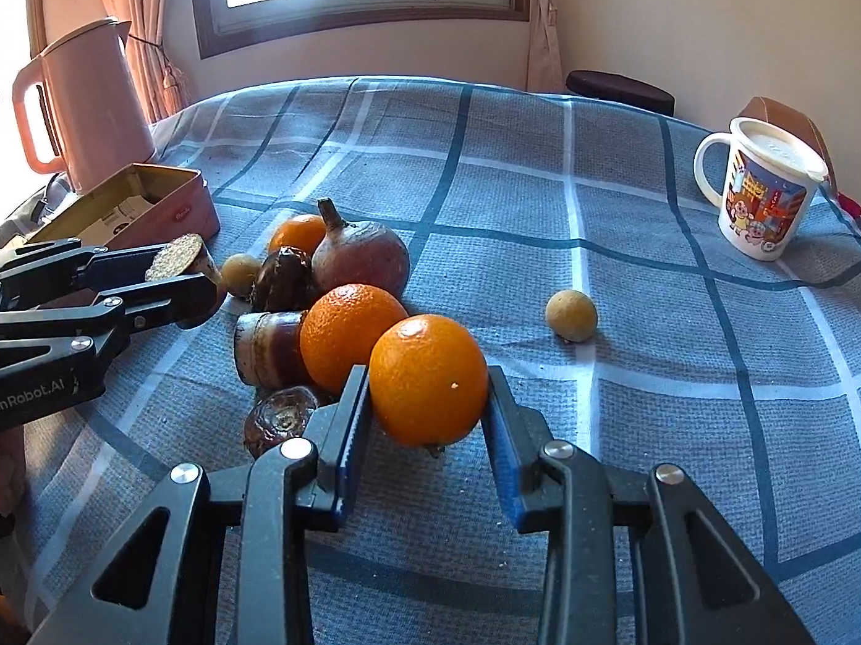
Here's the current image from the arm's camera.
Looking through the camera, the pink kettle seen at (111,143) is about 0.332 meters away.
A grasp on the big orange seen at (427,372) requires a jaw opening of about 0.032 meters.
The z-distance from the camera to the big orange seen at (427,372) is 0.096 meters.
